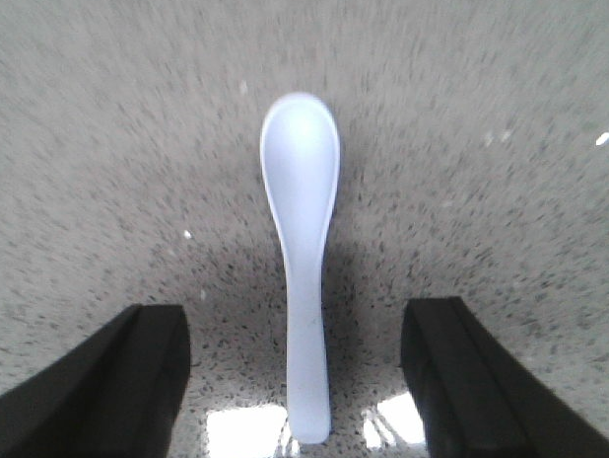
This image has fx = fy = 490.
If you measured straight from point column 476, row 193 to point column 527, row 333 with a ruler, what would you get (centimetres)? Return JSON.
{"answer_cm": 6.6}
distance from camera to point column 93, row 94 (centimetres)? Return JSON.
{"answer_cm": 25.8}
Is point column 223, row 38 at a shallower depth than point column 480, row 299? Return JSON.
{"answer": false}
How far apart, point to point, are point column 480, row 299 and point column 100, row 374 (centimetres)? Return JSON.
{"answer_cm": 18.3}
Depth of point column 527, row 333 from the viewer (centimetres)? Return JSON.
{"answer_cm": 22.3}
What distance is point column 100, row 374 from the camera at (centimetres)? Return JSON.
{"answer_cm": 8.4}
